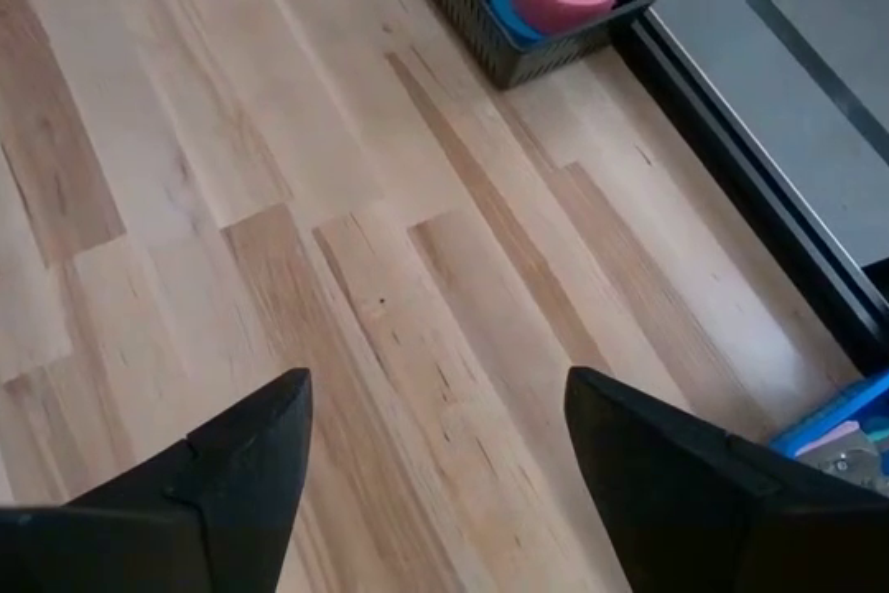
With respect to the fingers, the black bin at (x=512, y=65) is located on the right.
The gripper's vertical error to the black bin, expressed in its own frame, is 2.9 in up.
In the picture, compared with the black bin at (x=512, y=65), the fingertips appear lower.
